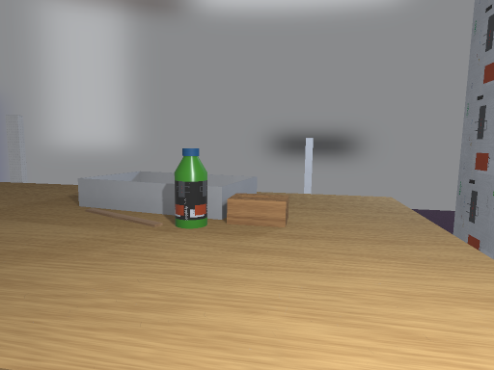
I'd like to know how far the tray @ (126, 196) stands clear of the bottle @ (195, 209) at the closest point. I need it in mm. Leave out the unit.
28
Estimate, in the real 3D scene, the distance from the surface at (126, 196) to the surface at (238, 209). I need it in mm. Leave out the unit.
267
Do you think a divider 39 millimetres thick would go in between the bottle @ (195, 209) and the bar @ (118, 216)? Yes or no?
no
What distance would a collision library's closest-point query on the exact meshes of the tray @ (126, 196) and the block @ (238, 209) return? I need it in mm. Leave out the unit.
11
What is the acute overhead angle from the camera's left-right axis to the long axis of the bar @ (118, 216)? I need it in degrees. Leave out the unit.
35
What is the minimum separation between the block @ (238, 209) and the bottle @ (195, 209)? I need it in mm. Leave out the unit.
36
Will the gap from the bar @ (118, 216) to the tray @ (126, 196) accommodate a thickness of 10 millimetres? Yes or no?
yes
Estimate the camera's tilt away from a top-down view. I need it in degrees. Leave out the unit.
83
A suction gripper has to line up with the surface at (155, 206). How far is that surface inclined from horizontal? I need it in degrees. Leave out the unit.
90
